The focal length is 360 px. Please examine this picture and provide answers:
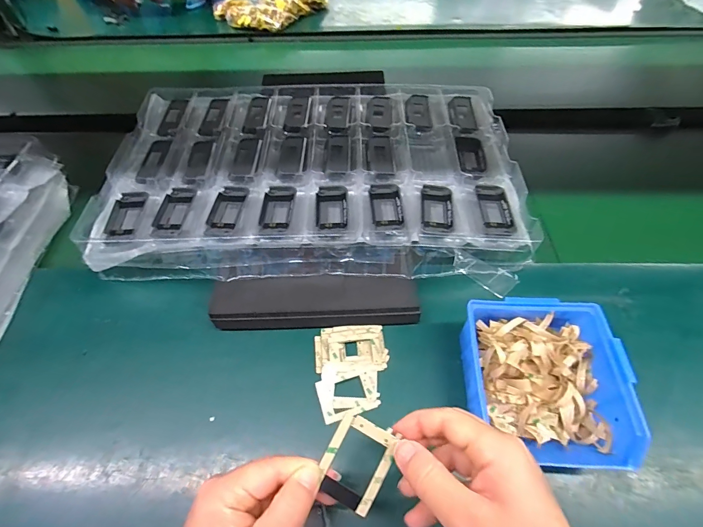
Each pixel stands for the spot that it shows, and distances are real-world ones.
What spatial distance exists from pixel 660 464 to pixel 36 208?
0.732 m

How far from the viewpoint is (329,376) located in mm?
357

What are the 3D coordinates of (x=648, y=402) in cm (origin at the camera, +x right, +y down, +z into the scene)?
(29.0, 13.6, 34.6)

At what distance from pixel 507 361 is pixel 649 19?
122.1cm

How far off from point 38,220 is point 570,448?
64.5cm

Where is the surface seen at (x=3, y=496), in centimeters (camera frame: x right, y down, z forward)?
(-30.9, 20.8, 31.6)

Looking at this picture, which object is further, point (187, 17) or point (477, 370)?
point (187, 17)

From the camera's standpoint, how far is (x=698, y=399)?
346 mm

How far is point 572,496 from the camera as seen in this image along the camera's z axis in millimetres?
302

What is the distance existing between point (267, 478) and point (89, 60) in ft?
3.705

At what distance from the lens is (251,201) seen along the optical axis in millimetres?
417

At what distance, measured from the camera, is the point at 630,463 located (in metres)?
0.276

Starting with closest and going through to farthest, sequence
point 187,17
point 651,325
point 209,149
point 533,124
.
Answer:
point 651,325, point 209,149, point 533,124, point 187,17

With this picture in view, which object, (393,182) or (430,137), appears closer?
(393,182)

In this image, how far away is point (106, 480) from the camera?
313mm

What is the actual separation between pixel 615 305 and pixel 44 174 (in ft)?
2.365

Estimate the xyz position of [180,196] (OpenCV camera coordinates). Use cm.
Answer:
(-21.2, -8.2, 43.8)

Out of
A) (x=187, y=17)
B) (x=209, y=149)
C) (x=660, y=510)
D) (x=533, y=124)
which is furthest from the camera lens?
(x=187, y=17)

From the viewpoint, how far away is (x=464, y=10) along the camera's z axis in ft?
2.941

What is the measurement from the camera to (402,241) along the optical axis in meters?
0.394

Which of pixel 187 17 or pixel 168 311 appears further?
pixel 187 17

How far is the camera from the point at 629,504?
0.297 meters

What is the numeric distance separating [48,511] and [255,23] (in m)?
0.933
